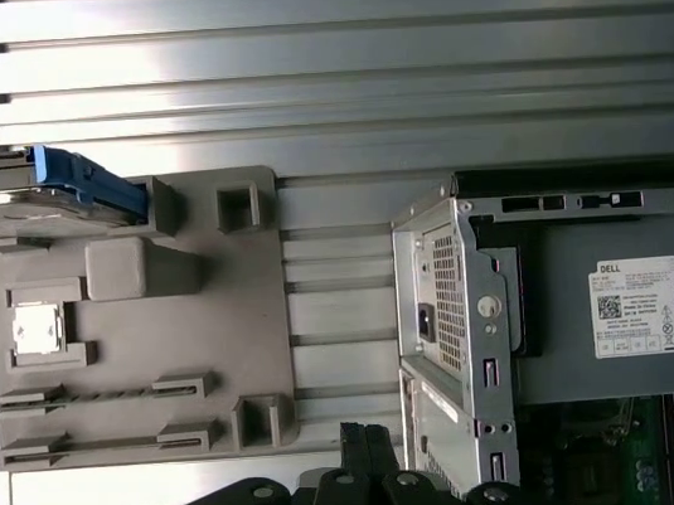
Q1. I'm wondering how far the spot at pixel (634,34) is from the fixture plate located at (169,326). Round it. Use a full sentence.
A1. Going straight from the fixture plate located at (169,326) to the spot at pixel (634,34) covers 42 centimeters.

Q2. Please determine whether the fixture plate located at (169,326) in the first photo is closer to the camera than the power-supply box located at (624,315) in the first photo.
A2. no

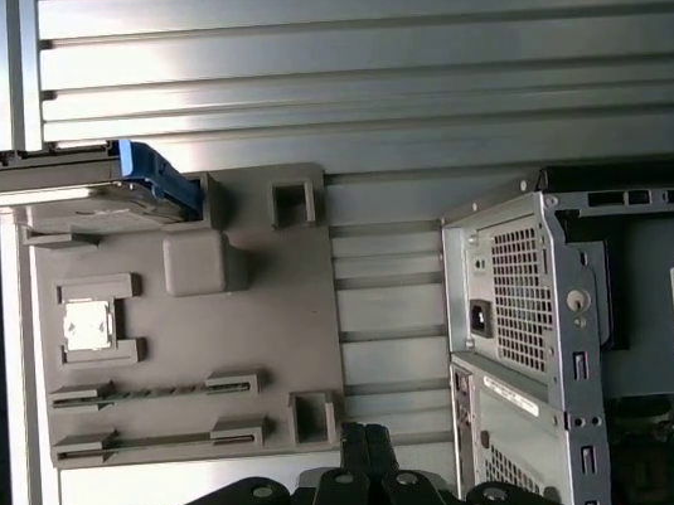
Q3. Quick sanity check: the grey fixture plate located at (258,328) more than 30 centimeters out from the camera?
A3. yes

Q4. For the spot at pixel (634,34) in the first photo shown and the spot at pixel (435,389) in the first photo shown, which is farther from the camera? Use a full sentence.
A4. Between the spot at pixel (634,34) in the first photo shown and the spot at pixel (435,389) in the first photo shown, the greater distance from the camera belongs to the spot at pixel (634,34) in the first photo shown.

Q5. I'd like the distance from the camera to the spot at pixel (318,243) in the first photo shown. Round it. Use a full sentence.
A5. Looking through the camera, the spot at pixel (318,243) in the first photo shown is about 37 centimeters away.

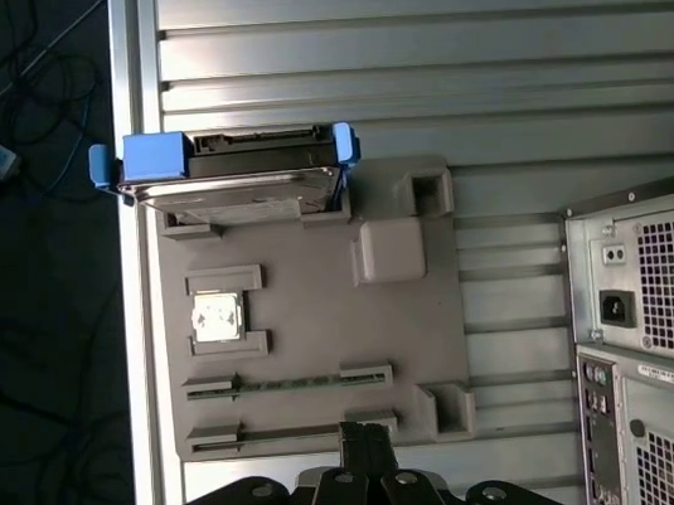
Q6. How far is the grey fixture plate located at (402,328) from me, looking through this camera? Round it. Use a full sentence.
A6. The distance from the camera to the grey fixture plate located at (402,328) comes out to 37 centimeters.

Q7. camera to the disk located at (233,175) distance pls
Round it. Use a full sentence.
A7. Relative to the camera, the disk located at (233,175) sits at a depth of 22 centimeters.

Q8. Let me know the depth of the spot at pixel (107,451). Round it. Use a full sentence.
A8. Relative to the camera, the spot at pixel (107,451) sits at a depth of 114 centimeters.

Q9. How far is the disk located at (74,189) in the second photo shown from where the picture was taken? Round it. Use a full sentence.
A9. The disk located at (74,189) in the second photo shown sits 22 centimeters from the camera.

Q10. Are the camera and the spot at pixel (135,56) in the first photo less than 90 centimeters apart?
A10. yes

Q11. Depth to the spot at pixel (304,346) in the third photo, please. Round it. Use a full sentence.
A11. The z-distance from the camera to the spot at pixel (304,346) in the third photo is 36 centimeters.

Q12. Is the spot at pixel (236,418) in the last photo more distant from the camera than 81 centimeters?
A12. no

